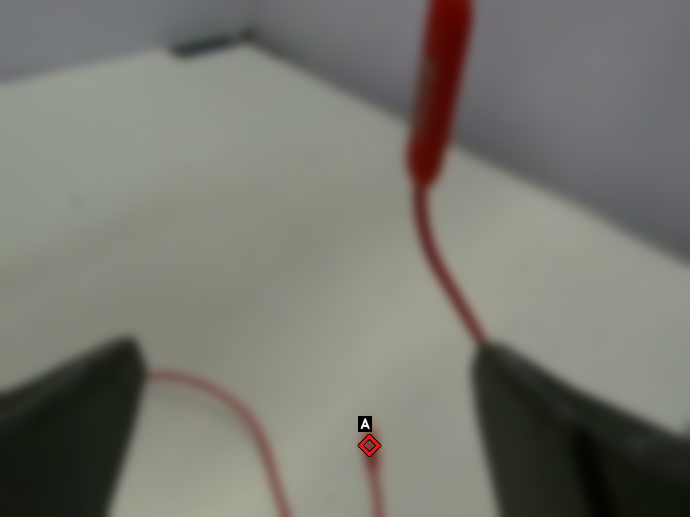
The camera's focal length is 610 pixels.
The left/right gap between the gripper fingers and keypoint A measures 3.2 cm to the right.
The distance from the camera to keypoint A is 37.7 cm.
